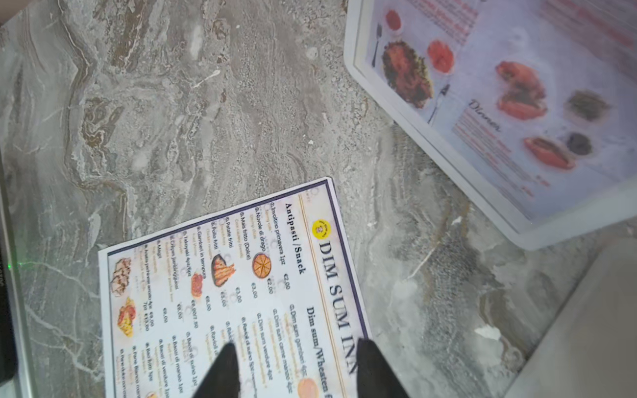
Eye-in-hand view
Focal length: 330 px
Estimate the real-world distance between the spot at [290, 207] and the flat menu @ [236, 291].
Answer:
6.9 centimeters
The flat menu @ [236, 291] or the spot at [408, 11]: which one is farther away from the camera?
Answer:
The flat menu @ [236, 291]
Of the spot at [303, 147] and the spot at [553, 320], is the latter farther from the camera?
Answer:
No
